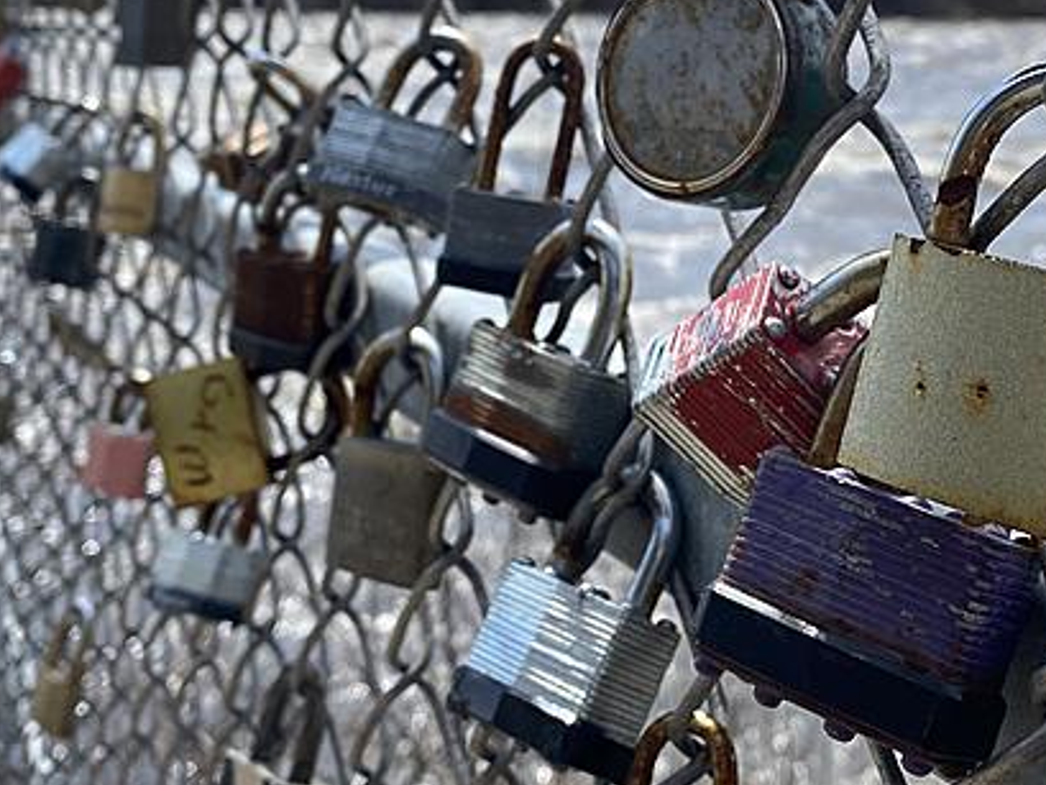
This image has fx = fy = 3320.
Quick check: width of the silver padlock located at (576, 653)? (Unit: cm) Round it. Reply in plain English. The physical width of the silver padlock located at (576, 653) comes out to 3 centimetres.
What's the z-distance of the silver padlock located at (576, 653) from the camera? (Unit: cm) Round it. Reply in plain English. The camera sees the silver padlock located at (576, 653) at a depth of 59 centimetres.
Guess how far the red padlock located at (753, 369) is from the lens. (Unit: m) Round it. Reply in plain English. The red padlock located at (753, 369) sits 0.52 metres from the camera.
